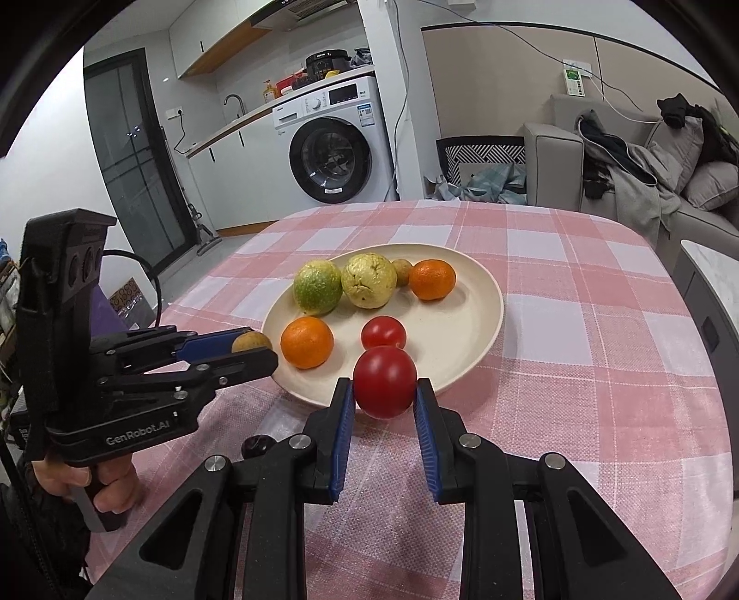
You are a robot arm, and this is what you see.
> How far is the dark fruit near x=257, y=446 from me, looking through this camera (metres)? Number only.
0.145
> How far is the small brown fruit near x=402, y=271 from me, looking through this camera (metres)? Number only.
0.255
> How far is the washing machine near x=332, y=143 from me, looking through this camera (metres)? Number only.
1.355
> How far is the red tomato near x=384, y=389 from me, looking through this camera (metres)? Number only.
0.108
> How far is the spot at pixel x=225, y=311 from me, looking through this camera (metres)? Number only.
0.315
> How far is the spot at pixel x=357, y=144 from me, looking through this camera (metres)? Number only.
1.139
